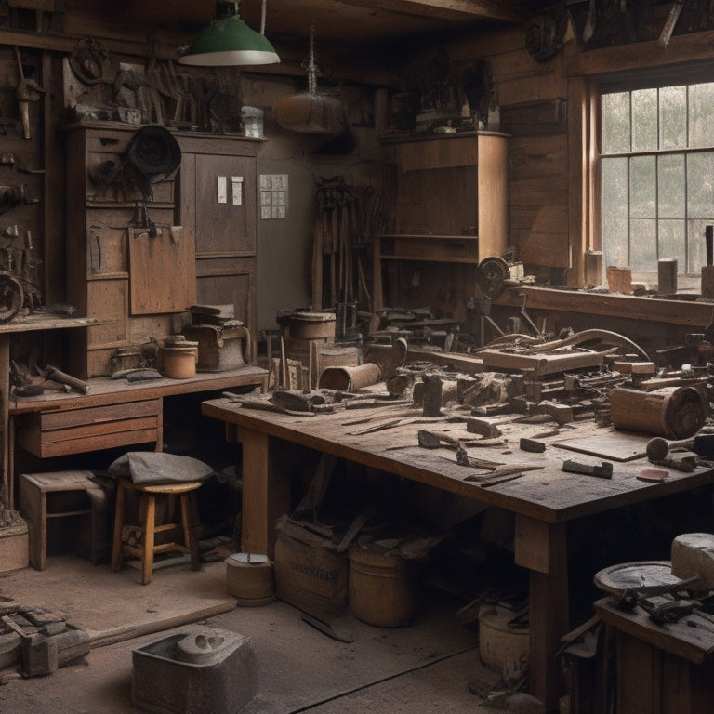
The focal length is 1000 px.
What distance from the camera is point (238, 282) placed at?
7.09 metres

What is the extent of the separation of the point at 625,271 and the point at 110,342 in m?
3.32

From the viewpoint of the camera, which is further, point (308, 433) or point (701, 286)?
point (701, 286)

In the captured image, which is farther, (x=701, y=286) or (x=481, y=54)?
(x=481, y=54)

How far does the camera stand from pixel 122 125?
6.25 metres

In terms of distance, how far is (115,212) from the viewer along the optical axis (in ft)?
20.9

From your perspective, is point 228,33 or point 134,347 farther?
point 134,347

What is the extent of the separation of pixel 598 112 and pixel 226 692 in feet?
15.2

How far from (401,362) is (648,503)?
175 centimetres

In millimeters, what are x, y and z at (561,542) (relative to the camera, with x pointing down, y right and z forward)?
(693, 765, 3738)

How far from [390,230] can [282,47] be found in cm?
164

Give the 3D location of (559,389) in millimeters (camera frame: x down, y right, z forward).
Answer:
(166, 1045, 5172)

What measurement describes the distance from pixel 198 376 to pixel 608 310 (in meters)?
2.66

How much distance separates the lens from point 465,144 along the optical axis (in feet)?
23.6

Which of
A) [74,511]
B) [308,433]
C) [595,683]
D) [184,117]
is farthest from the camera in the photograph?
[184,117]

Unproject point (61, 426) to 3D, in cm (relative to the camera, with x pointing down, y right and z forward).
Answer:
(40, -169, 573)

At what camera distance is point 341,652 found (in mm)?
4488

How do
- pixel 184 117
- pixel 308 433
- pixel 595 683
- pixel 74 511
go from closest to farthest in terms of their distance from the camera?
pixel 595 683 → pixel 308 433 → pixel 74 511 → pixel 184 117

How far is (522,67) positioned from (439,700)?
4670mm

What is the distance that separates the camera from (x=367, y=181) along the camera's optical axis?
812cm

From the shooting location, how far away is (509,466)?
413 centimetres

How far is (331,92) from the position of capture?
7754 millimetres

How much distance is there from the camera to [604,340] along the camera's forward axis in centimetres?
584
